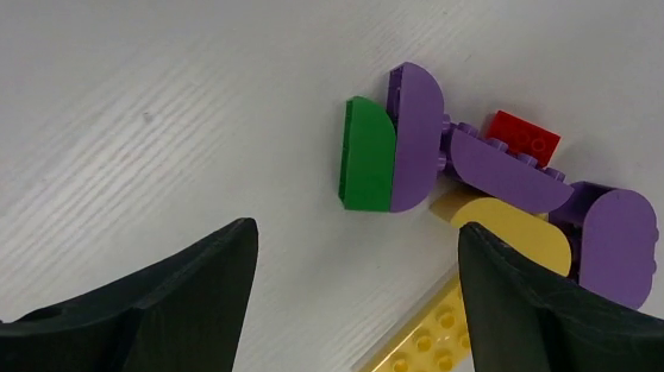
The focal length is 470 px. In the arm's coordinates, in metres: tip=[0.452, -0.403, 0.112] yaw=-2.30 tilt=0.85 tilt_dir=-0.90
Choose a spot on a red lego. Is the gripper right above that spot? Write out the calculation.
Red lego: at (525, 138)
Going straight down, the gripper lands at: (330, 206)
Error right in the image ≈ 0.092 m
Error up in the image ≈ 0.032 m
Image right, in the arm's axes = (cos(yaw), sin(yaw)) = (cos(-2.30), sin(-2.30)) = (-0.666, -0.746)
Image up, in the arm's axes = (-sin(yaw), cos(yaw)) = (0.746, -0.666)
Move = error right · image right + error up · image up = 0.092 · (-0.666, -0.746) + 0.032 · (0.746, -0.666) = (-0.037, -0.090) m
Target = tip + move = (0.452, -0.403) + (-0.037, -0.090) = (0.415, -0.493) m
Distance to move = √((-0.037)² + (-0.090)²) = 0.097 m
Lined up (within 0.02 m)? 0.097 ≥ 0.02, so no
